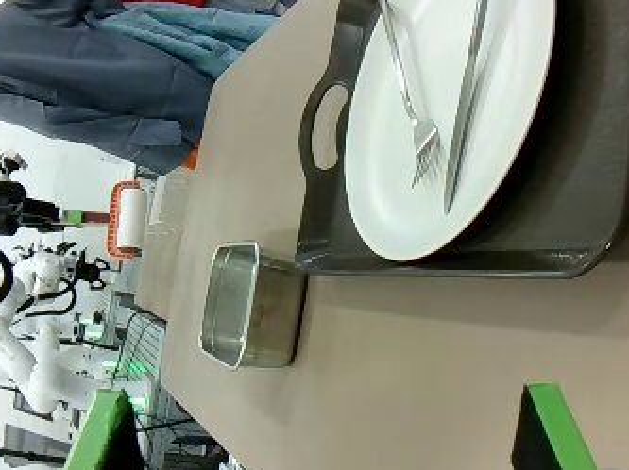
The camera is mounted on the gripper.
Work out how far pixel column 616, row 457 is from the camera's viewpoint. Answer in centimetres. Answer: 28.2 cm
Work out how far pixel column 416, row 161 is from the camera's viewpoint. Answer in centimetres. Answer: 48.4 cm
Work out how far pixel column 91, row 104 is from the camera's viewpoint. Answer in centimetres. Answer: 178.2 cm
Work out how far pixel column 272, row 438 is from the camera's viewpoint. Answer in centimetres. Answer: 66.9 cm
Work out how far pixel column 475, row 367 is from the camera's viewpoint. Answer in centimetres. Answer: 39.8 cm
